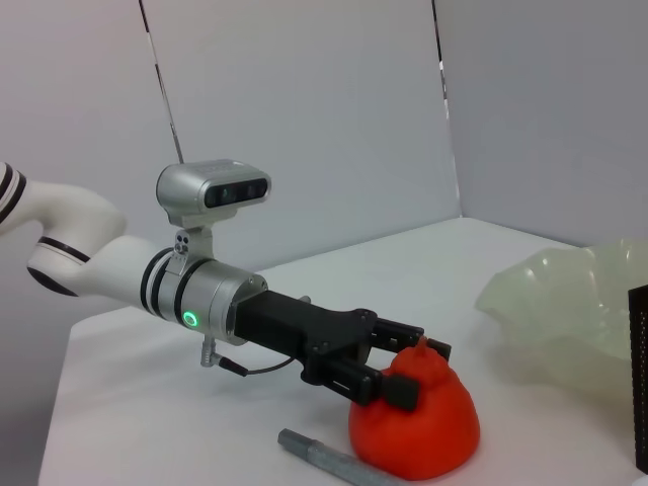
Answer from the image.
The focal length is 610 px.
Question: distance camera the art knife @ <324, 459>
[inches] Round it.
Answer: 16 inches

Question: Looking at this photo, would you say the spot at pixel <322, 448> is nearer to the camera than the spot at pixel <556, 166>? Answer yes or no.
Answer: yes

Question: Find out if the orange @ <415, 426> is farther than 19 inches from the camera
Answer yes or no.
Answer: no

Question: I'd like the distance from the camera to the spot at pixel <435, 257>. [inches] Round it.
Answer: 31 inches

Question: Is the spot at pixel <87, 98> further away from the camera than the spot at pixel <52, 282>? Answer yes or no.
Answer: yes

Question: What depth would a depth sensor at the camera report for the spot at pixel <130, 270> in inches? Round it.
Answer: 19 inches

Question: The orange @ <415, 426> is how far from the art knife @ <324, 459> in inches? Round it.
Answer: 3 inches

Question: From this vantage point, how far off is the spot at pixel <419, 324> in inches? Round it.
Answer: 24 inches

